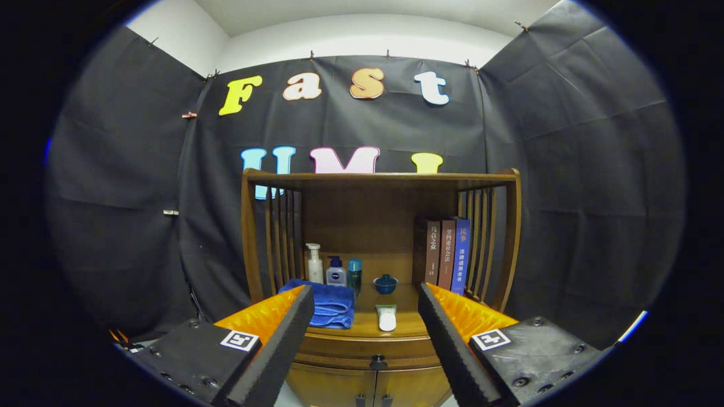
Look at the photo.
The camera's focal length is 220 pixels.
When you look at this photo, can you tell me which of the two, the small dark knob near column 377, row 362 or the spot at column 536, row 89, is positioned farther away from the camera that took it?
spot at column 536, row 89

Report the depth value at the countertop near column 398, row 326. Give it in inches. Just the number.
16.7

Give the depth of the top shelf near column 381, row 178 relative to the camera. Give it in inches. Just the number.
15.2

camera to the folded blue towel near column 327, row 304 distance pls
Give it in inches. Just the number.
17.6

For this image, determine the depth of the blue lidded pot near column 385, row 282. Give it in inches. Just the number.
24.1

